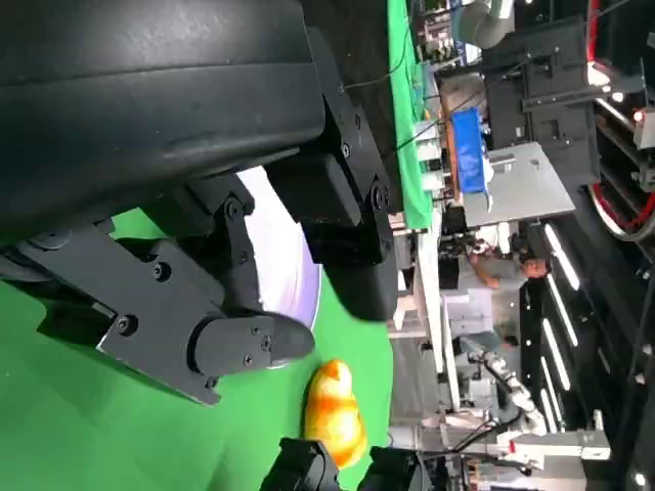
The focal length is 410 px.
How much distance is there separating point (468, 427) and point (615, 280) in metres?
2.985

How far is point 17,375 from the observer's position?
140 millimetres

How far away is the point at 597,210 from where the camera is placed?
4.554 m

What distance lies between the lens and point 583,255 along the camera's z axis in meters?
4.703

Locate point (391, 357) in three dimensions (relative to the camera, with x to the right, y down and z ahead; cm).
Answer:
(11.9, 22.6, 82.1)

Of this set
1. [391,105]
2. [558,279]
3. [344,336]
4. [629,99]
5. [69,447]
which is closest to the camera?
[69,447]

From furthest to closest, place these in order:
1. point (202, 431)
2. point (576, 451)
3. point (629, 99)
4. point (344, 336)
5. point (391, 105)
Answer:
point (629, 99) > point (576, 451) > point (391, 105) > point (344, 336) > point (202, 431)

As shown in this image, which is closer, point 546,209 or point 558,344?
point 546,209

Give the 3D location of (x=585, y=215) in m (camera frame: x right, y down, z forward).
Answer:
(2.900, -0.366, 4.584)

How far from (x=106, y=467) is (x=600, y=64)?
5419mm

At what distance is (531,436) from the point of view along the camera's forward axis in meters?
2.199

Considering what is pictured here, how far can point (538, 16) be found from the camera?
15.520 feet

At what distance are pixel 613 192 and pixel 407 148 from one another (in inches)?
179.96

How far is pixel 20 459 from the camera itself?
13.7 cm

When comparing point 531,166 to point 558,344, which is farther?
point 558,344

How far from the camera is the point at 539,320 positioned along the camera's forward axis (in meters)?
4.972

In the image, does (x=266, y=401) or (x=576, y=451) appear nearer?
(x=266, y=401)

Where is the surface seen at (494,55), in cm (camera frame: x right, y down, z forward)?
(91.8, -109.2, 227.0)

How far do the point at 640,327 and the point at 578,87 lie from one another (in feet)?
9.925

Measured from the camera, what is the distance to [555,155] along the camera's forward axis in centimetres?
220.4

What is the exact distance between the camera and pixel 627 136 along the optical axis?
4.161 m

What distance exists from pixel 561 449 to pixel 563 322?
3141 millimetres

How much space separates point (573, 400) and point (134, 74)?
19.204ft
